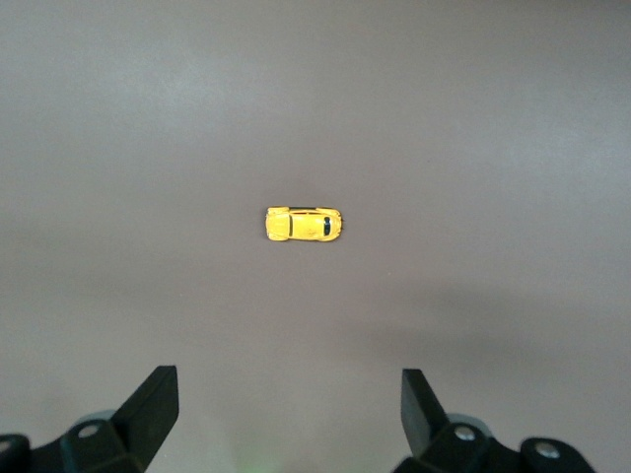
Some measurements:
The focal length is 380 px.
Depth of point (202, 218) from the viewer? roughly 56 cm
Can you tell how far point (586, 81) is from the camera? roughly 50 cm
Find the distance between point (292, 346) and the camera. roughly 59 cm
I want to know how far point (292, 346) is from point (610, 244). roughly 48 cm
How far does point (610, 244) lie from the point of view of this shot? roughly 54 cm
